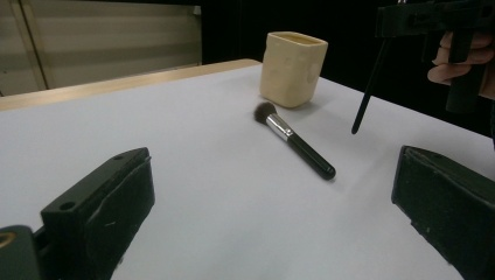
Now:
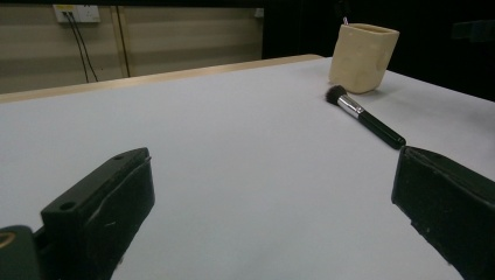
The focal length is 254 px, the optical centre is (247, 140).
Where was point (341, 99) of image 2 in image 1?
[270, 119]
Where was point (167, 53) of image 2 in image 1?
[93, 53]
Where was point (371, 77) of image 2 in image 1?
[302, 91]
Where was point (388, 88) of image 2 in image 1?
[321, 98]
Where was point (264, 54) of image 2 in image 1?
[204, 56]
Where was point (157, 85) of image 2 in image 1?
[41, 109]
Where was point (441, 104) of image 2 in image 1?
[371, 116]
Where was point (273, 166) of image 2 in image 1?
[178, 224]
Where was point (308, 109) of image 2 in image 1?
[234, 132]
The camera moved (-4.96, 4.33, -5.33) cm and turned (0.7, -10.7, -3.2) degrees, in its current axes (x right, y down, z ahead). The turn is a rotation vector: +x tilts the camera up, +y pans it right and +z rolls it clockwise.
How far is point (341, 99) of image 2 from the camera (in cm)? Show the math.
Same point in image 1: (270, 119)
Lens distortion: small
With the camera's turn undone = (270, 119) rotated by (-0.7, 10.7, 3.2) degrees = (320, 124)
Disparity in y = 124 - 99 = 25 px
Pixels from centre = 124 - 140 = -16 px
Depth = (focal length * move down - pixels from centre * move ahead) / disparity = (254 * 4.33 - (-16) * (-5.33)) / 25 = (1099.82 - 85.28) / 25 = 1014.54 / 25 = 40.6 cm
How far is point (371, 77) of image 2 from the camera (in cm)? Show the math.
Same point in image 1: (302, 91)
Lens distortion: small
With the camera's turn undone = (302, 91) rotated by (-0.7, 10.7, 3.2) degrees = (357, 96)
Disparity in y = 96 - 77 = 19 px
Pixels from centre = 96 - 140 = -44 px
Depth = (focal length * move down - pixels from centre * move ahead) / disparity = (254 * 4.33 - (-44) * (-5.33)) / 19 = (1099.82 - 234.52) / 19 = 865.3 / 19 = 45.5 cm
